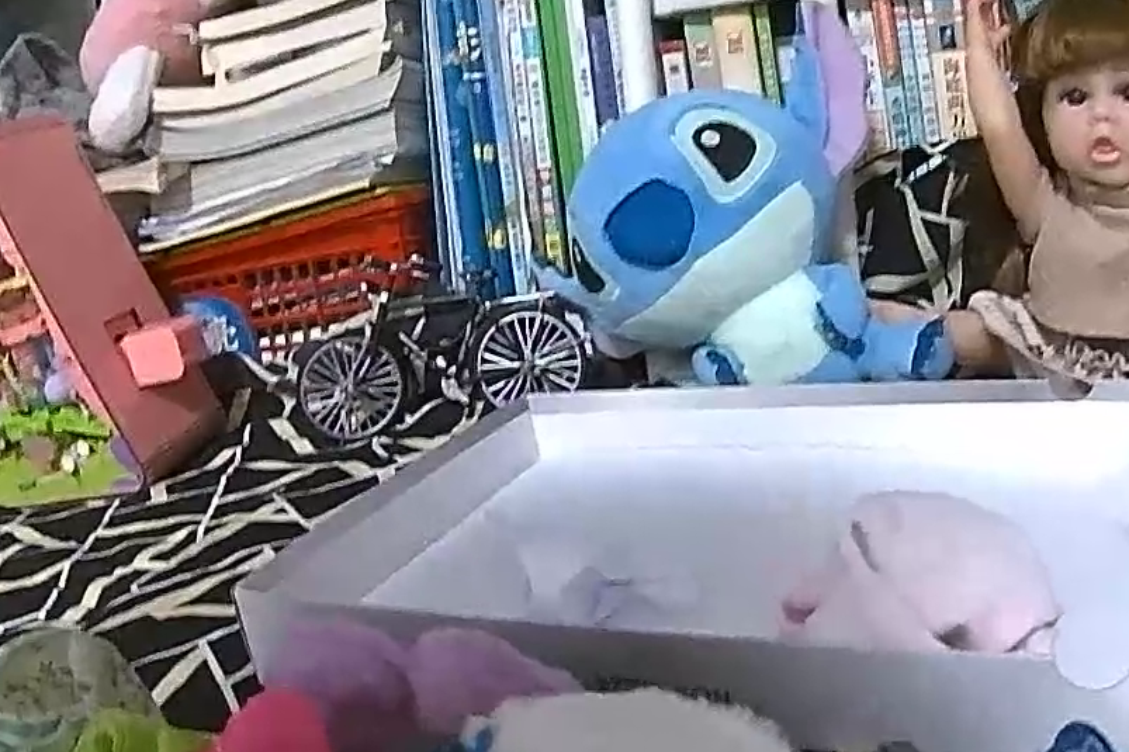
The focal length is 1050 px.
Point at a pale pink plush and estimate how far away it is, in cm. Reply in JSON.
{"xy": [930, 581], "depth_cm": 27.9}
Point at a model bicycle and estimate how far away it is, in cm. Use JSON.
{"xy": [437, 356], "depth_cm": 62.7}
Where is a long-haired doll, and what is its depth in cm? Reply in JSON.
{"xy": [1126, 229], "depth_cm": 45.9}
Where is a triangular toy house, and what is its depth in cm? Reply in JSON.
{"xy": [44, 328], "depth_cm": 57.2}
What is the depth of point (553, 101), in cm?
61.9
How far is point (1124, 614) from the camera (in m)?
0.299
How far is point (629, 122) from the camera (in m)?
0.509
